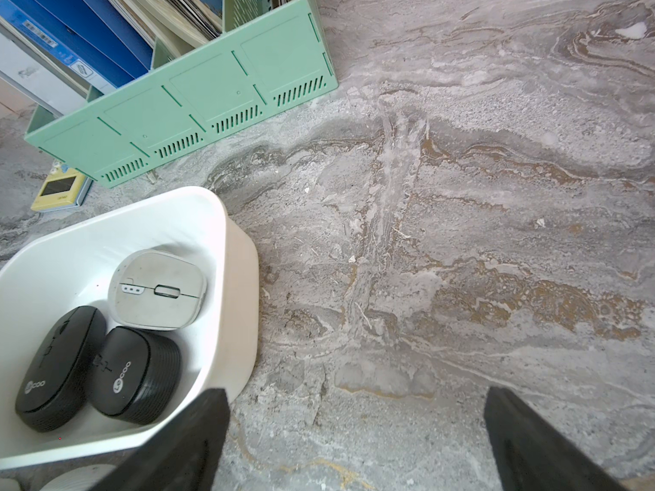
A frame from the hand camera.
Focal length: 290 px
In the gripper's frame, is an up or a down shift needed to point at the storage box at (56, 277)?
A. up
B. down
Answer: B.
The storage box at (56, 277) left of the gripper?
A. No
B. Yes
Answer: B.
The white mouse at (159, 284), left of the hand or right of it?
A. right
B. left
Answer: B.
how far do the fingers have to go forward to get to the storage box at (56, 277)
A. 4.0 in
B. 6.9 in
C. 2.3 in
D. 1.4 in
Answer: B.
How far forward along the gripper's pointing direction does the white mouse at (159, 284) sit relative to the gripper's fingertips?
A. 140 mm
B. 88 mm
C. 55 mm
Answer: A.
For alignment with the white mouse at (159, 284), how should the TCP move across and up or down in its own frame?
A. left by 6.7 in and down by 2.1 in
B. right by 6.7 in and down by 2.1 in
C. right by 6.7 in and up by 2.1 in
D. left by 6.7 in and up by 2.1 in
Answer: A.
